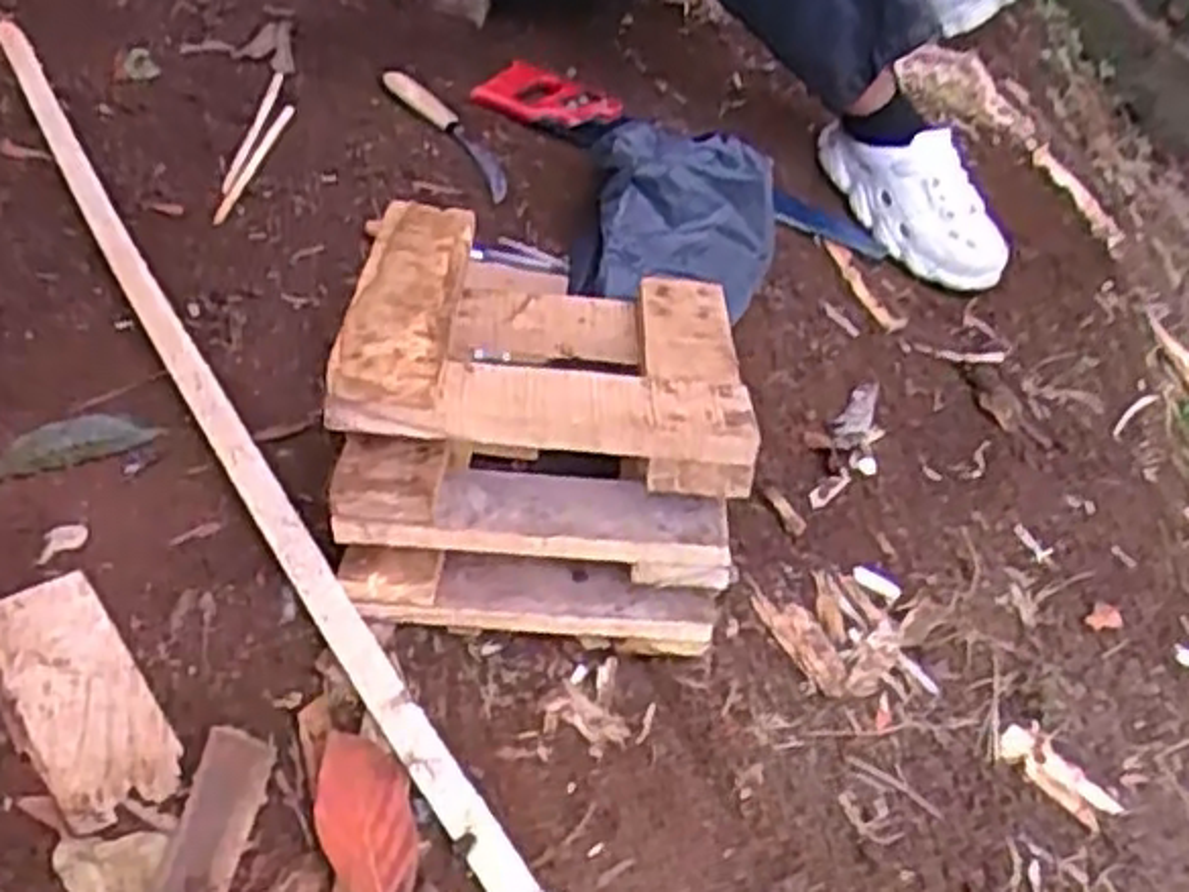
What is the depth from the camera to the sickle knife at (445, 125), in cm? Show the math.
Edges: (387, 69), (507, 194)
Real span across the view ~ 17.7 cm
Apparent span = sqrt((507 - 387)**2 + (194 - 69)**2) = 173 px
Focal length ~ 1190 px
Depth = focal length * real span / apparent span = 1190 * 17.7 / 173 = 121.8 cm
